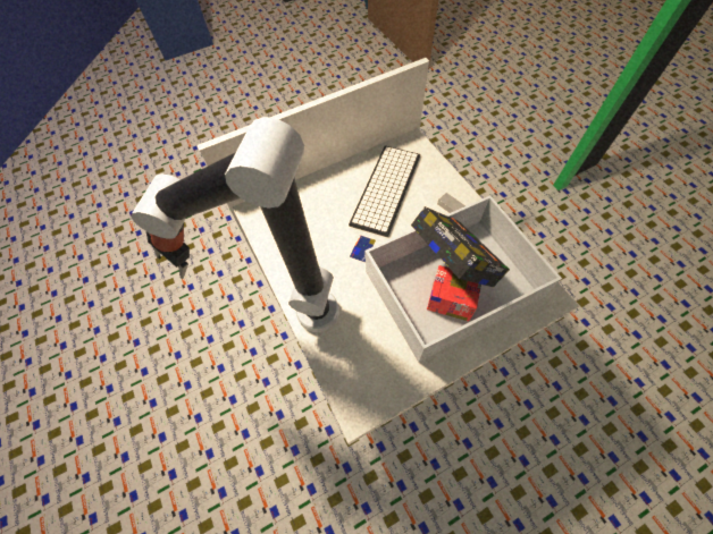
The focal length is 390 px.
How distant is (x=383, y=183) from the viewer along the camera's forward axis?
1.28 m

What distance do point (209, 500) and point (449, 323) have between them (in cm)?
126.6

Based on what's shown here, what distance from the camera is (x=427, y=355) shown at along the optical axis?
3.230 feet

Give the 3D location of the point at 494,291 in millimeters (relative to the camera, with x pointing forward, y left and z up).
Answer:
(1094, -387, -70)

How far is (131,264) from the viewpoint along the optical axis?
2.12 meters

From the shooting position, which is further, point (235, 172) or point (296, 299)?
point (296, 299)

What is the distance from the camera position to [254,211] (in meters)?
1.26

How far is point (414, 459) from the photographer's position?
1.62 m

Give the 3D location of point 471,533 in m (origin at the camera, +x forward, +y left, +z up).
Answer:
(1.491, -0.440, -1.018)

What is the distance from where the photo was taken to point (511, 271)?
1124 mm

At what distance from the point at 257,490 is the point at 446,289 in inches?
47.67

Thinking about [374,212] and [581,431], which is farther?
[581,431]

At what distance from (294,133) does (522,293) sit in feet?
2.64

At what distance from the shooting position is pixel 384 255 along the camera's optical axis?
109.7 centimetres

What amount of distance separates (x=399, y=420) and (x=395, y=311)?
890 millimetres

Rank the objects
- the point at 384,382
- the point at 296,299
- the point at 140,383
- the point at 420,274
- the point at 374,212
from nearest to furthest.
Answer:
1. the point at 296,299
2. the point at 384,382
3. the point at 420,274
4. the point at 374,212
5. the point at 140,383

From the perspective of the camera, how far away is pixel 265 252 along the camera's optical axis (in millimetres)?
1185
